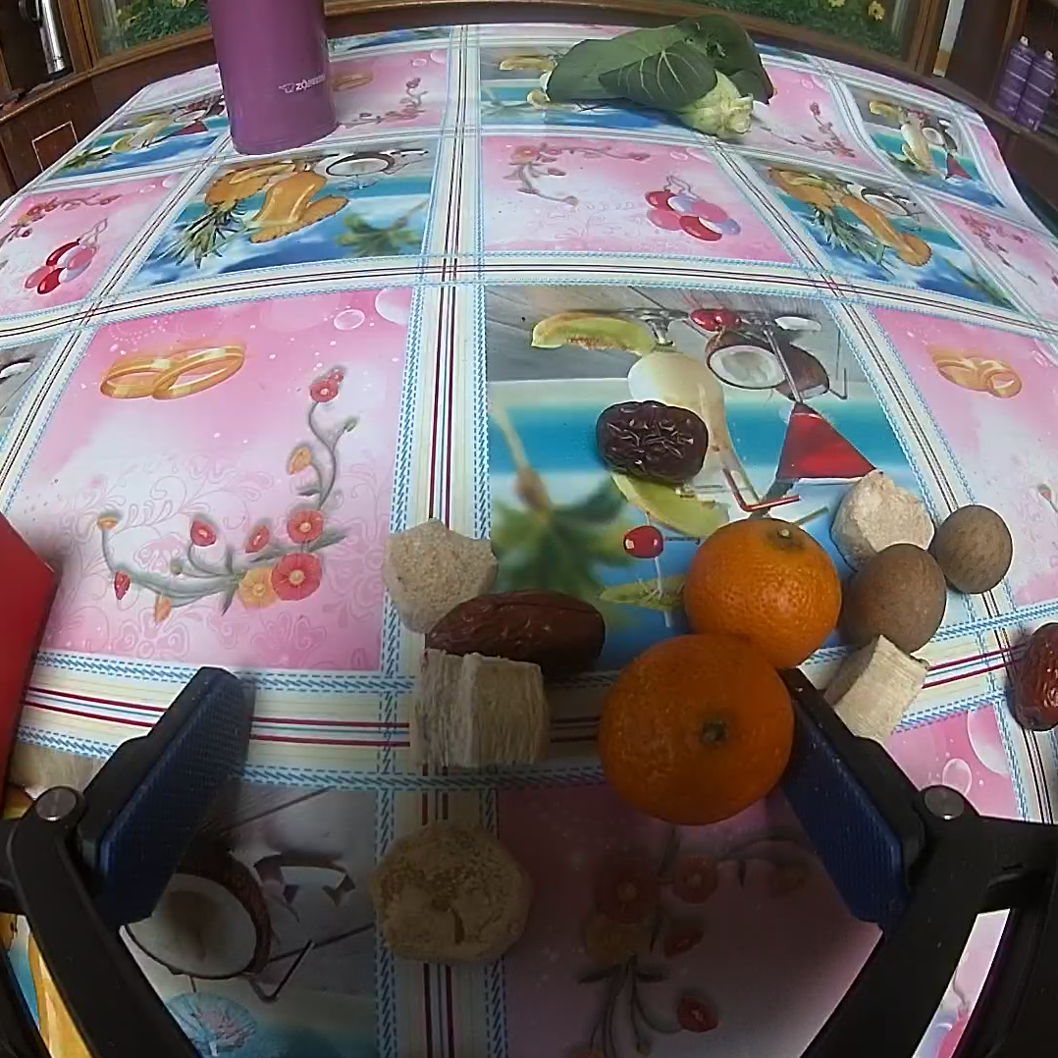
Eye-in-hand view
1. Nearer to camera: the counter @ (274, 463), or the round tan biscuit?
round tan biscuit
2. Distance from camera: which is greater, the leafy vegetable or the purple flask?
leafy vegetable
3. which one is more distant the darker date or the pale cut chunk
darker date
